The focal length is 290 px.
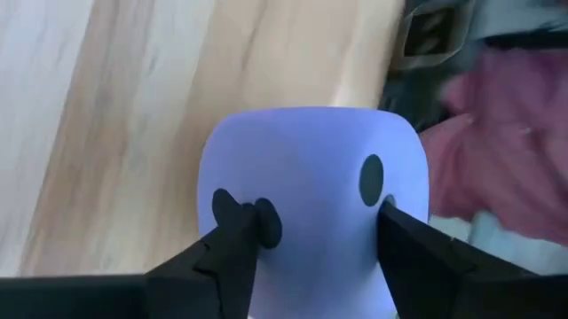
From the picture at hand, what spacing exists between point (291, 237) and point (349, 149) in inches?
1.31

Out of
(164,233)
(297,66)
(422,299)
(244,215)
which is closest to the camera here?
(422,299)

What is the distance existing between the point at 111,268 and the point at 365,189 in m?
0.124

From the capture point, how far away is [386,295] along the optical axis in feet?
0.338

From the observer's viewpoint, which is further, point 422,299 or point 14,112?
point 14,112

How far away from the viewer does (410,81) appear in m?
0.212

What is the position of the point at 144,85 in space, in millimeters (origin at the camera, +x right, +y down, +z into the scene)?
(-66, -36, 133)

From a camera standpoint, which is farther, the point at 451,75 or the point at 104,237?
the point at 451,75

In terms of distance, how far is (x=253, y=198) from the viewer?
10.0cm

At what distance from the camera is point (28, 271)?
0.118m

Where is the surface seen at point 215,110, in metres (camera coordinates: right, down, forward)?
(-0.038, -0.028, 0.153)

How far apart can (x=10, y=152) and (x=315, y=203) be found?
119 millimetres

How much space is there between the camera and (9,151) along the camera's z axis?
0.361 feet

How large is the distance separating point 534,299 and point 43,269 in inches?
6.40

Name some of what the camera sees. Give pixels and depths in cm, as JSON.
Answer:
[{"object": "purple die", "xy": [310, 191], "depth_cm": 8.8}]

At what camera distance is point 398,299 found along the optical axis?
0.276 feet

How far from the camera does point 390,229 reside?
8.8cm

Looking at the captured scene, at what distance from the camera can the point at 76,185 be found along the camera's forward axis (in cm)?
12.3
